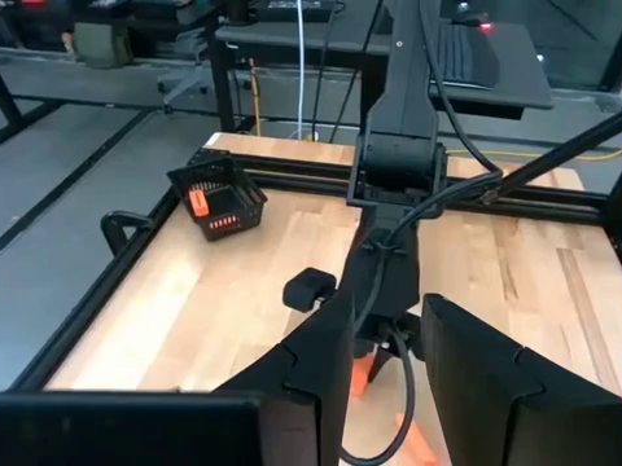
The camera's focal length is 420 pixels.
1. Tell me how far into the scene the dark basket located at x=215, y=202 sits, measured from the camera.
The camera is 2.4 feet from the dark basket located at x=215, y=202.
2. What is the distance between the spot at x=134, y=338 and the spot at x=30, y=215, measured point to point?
Just about 6.4 feet.
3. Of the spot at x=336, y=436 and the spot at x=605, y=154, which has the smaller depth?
The spot at x=336, y=436 is nearer the lens.
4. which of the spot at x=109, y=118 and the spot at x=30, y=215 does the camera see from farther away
My answer is the spot at x=109, y=118.
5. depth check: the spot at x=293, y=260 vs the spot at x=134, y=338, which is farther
It's the spot at x=293, y=260.
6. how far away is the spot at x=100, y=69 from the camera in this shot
Its depth is about 11.8 feet.
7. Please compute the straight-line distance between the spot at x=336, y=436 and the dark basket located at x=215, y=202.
That's roughly 2.2 feet.
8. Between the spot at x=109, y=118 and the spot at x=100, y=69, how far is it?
It comes to 3.2 feet.
